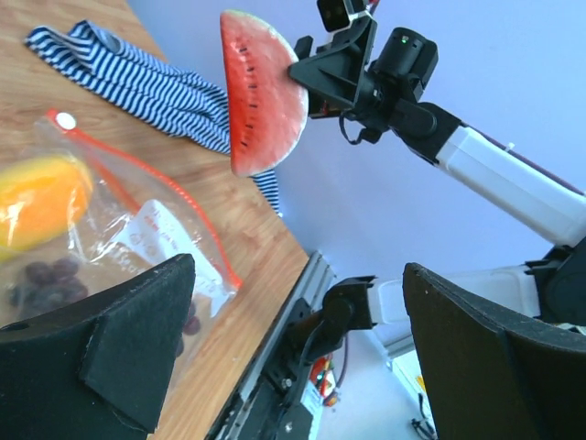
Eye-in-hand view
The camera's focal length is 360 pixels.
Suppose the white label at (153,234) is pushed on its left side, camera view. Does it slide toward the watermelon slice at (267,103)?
yes
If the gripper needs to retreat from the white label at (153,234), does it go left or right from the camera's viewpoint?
right
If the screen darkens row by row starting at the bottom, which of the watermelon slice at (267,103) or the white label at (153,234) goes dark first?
the white label
